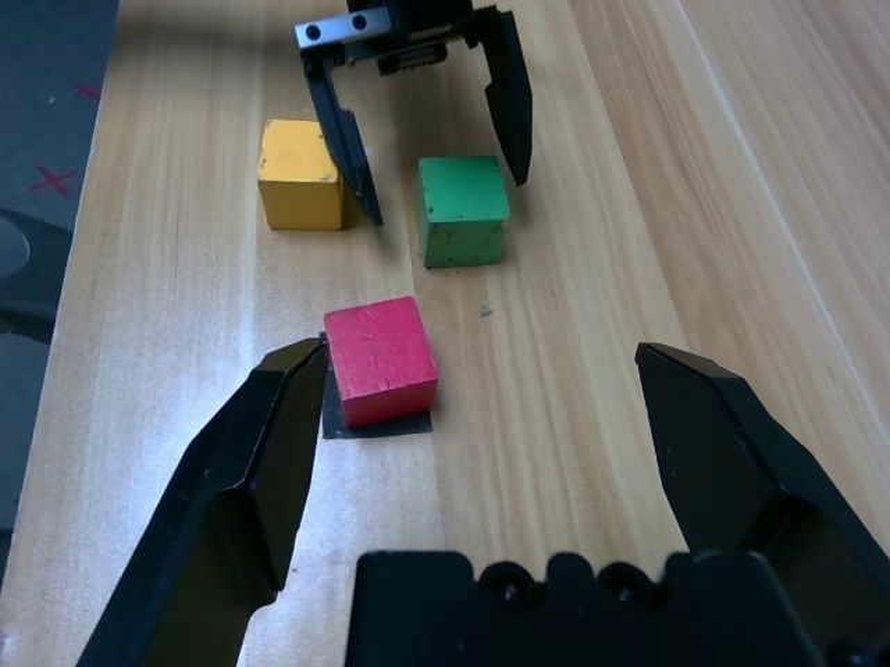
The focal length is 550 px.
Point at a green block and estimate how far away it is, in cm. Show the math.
Pixel: (462, 209)
Edges: (463, 157), (463, 266)
Size in pixels = 266 - 157 = 109 px
True size: about 5.6 cm
Depth = focal length * true size / size in pixels = 550 * 5.6 / 109 = 28.3 cm
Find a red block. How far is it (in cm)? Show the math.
Pixel: (381, 355)
Edges: (370, 304), (396, 415)
Size in pixels = sqrt((396 - 370)^2 + (415 - 304)^2) = 114 px
True size: about 5.2 cm
Depth = focal length * true size / size in pixels = 550 * 5.2 / 114 = 25.1 cm
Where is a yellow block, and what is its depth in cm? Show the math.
Pixel: (301, 181)
Edges: (301, 121), (301, 228)
Size in pixels = 228 - 121 = 107 px
True size: about 5.5 cm
Depth = focal length * true size / size in pixels = 550 * 5.5 / 107 = 28.3 cm
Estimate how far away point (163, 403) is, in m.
0.249
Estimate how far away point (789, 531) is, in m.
0.080
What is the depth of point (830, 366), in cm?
28.5
